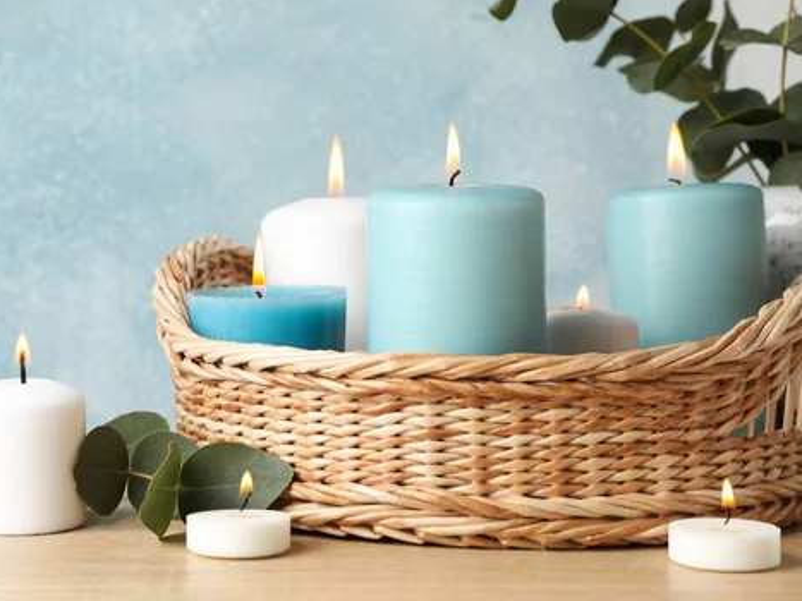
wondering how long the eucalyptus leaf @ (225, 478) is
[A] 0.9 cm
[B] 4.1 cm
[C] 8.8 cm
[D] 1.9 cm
[B] 4.1 cm
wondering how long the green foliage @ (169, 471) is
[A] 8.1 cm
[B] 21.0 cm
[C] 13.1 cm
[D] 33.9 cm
[A] 8.1 cm
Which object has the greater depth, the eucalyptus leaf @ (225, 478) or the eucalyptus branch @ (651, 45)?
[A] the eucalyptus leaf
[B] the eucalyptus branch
[B] the eucalyptus branch
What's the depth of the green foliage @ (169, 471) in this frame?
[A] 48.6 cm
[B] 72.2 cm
[B] 72.2 cm
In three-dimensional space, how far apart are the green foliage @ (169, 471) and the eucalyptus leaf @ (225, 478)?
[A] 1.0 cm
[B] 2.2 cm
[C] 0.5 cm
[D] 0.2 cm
[B] 2.2 cm
